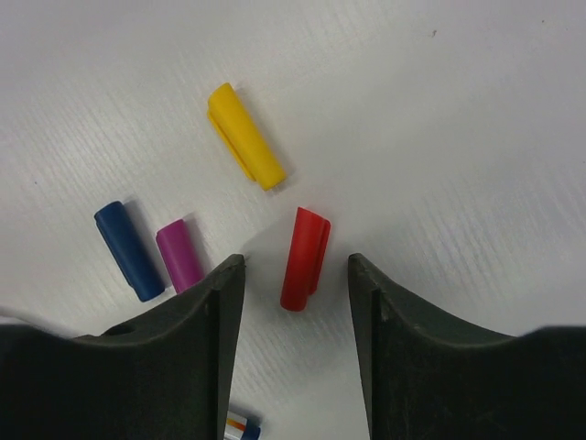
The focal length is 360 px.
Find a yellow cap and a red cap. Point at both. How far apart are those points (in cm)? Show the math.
Yellow cap: pixel (245, 135), depth ≈ 13.4 cm
Red cap: pixel (305, 258), depth ≈ 14.4 cm
Offset in the image plane ≈ 5.2 cm
Depth offset = 14.4 - 13.4 = 1.0 cm
Straight-line distance = √(offset in the image plane² + depth offset²) = √(5.2² + 1.0²) = 5.3 cm
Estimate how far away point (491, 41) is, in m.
0.135
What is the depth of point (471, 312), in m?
0.153
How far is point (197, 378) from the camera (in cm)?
8.2
